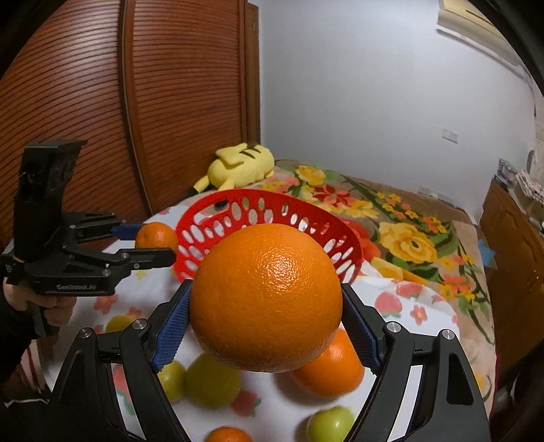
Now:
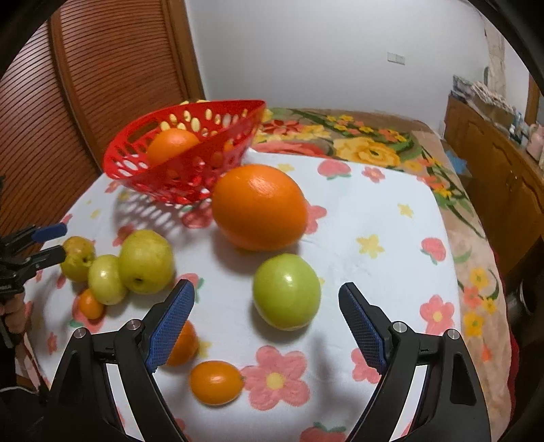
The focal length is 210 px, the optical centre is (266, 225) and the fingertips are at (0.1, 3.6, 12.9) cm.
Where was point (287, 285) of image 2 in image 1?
[337, 429]
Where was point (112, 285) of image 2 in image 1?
[175, 385]
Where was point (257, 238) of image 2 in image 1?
[314, 387]
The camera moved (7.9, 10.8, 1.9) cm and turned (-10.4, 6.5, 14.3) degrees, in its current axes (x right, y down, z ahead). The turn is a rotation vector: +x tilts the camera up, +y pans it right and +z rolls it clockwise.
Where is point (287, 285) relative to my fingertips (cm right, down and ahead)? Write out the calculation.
Match in image 1: (337, 429)
Lens distortion: too large to triangulate
Depth by eye ≈ 12.9 cm
Right of the camera ≈ 1.4 cm
Down from the camera ≈ 3.8 cm
From the fingertips = (right, down, depth) − fingertips = (1.4, 3.8, 12.9) − (0.1, 3.6, 12.9) = (1.3, 0.2, 0.0) cm
Between the fingers? yes
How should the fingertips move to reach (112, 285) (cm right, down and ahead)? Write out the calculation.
Match in image 1: (175, 385)
Lens distortion: too large to triangulate
Depth by eye ≈ 15.3 cm
Right of the camera ≈ -14.6 cm
Down from the camera ≈ 5.7 cm
From the fingertips = (right, down, depth) − fingertips = (-14.6, 5.7, 15.3) − (0.1, 3.6, 12.9) = (-14.7, 2.1, 2.4) cm
Between the fingers? no
